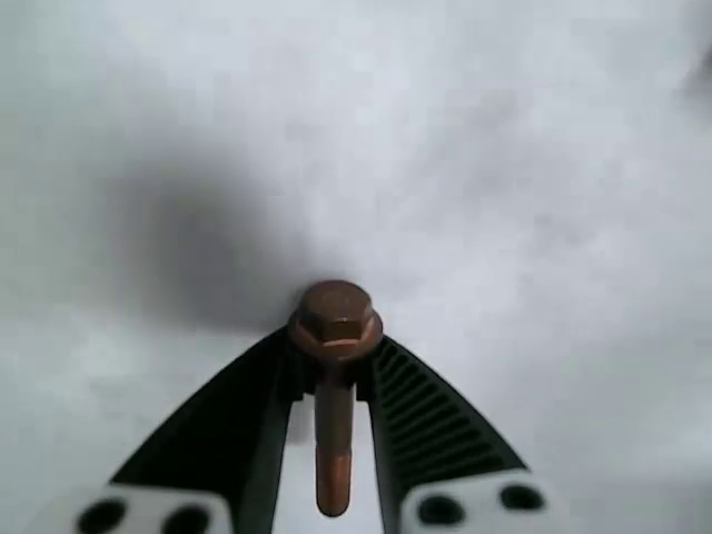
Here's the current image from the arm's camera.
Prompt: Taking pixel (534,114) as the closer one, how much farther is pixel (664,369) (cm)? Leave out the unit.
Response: 5

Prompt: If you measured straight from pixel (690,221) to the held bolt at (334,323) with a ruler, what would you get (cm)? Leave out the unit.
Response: 8

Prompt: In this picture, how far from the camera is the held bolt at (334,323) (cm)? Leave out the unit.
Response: 11

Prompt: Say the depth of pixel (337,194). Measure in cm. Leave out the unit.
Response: 11

